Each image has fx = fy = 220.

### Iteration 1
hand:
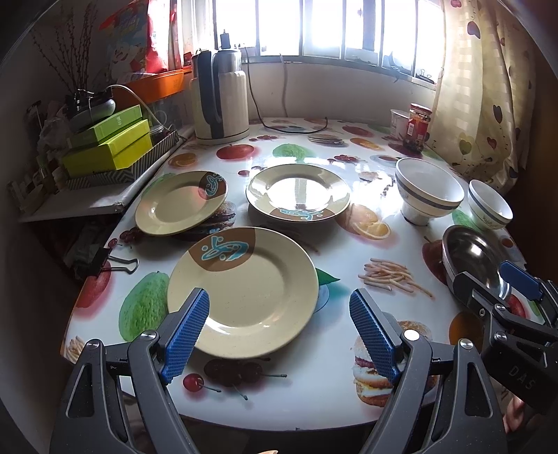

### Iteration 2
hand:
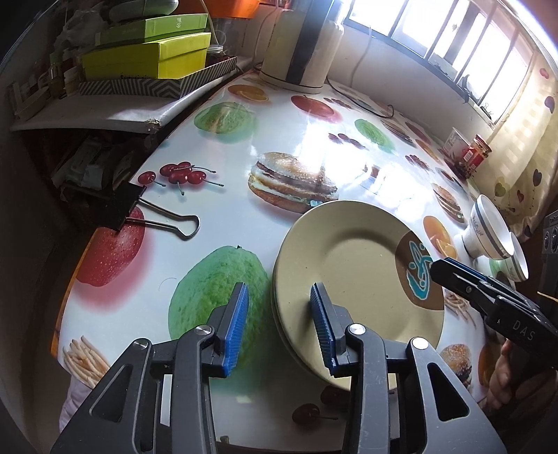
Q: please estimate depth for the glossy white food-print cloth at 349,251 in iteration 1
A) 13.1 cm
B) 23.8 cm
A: B) 23.8 cm
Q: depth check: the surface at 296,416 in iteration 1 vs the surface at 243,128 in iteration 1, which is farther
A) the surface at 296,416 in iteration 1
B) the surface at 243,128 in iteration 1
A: B) the surface at 243,128 in iteration 1
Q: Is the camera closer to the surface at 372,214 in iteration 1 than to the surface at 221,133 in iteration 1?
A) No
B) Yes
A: B) Yes
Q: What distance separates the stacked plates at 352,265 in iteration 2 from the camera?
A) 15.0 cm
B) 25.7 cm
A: A) 15.0 cm
